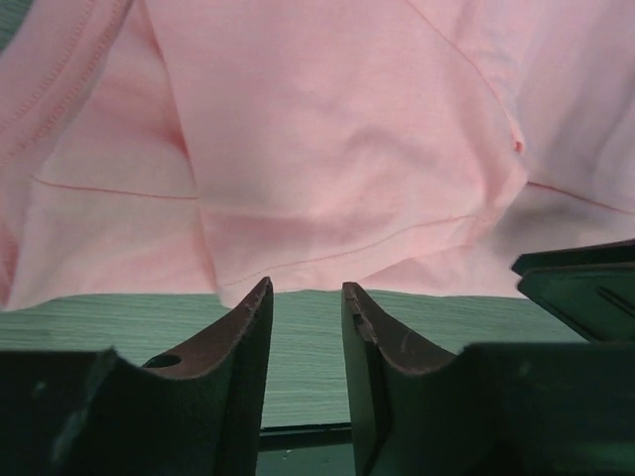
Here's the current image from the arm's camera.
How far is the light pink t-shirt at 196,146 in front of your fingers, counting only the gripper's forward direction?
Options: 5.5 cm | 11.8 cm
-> 5.5 cm
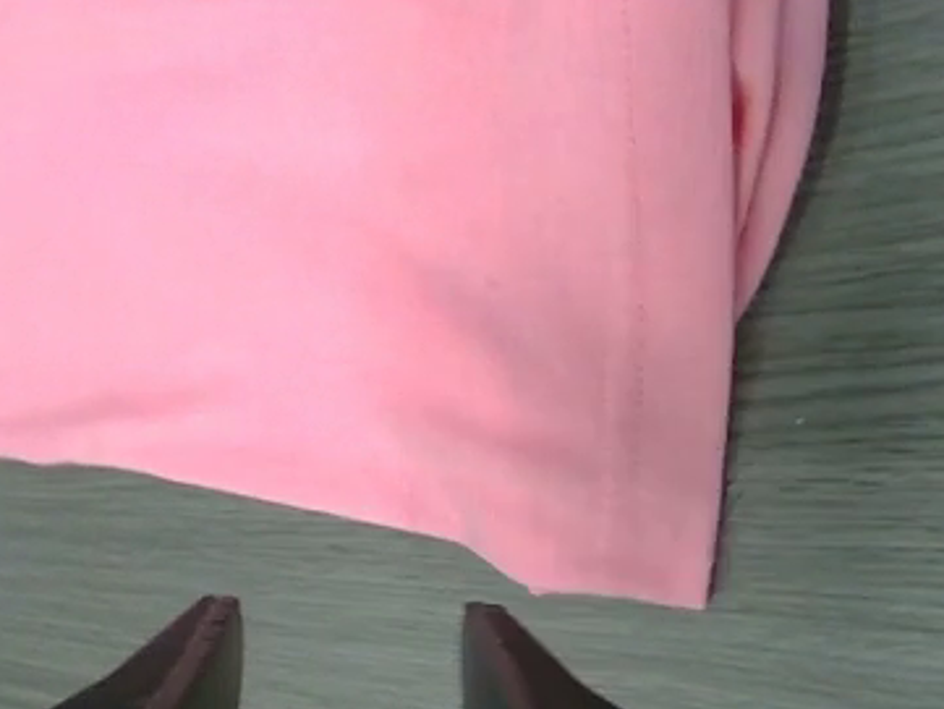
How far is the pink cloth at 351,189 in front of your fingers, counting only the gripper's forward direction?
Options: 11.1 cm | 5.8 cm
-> 11.1 cm
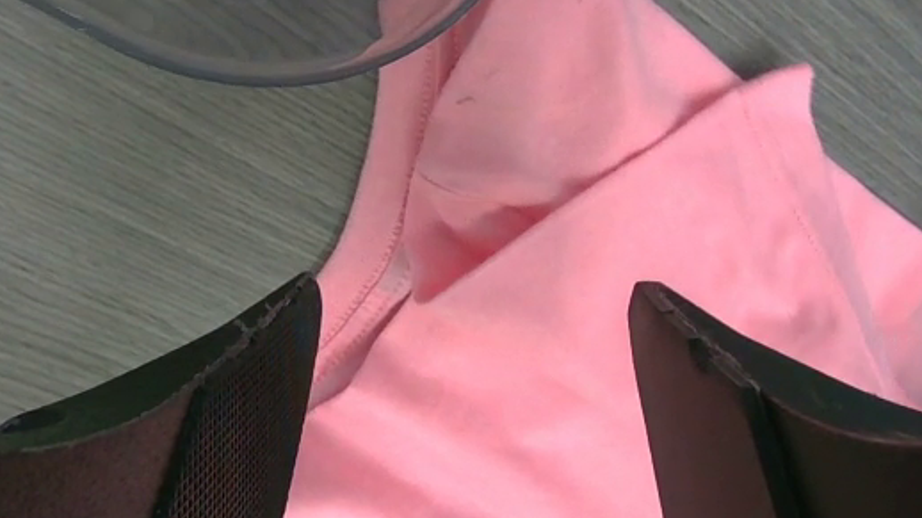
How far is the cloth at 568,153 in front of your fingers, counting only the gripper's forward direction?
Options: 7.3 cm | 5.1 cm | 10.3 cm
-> 5.1 cm
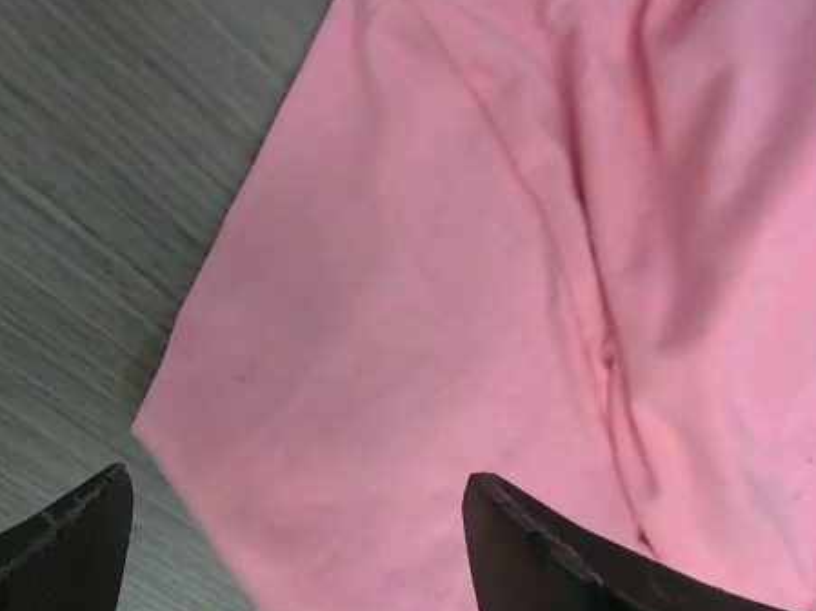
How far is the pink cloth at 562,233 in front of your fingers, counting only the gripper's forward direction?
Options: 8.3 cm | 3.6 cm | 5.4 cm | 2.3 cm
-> 8.3 cm
